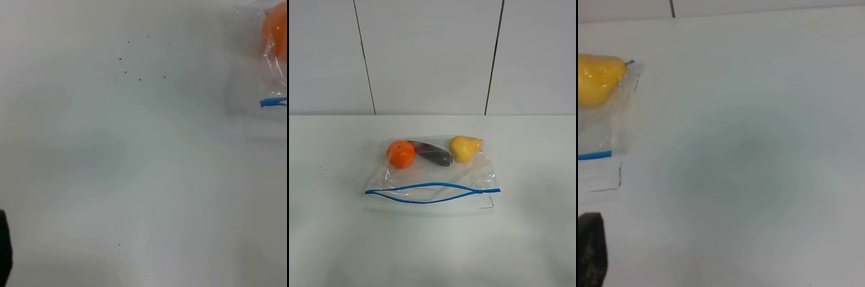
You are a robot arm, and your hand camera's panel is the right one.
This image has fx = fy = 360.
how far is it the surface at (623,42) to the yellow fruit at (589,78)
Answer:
8.4 in
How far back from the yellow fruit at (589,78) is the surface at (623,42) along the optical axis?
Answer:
7.4 in
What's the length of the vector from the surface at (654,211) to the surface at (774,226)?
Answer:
5.6 in
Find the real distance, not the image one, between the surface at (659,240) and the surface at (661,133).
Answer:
6.6 in
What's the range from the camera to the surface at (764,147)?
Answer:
18.9 in
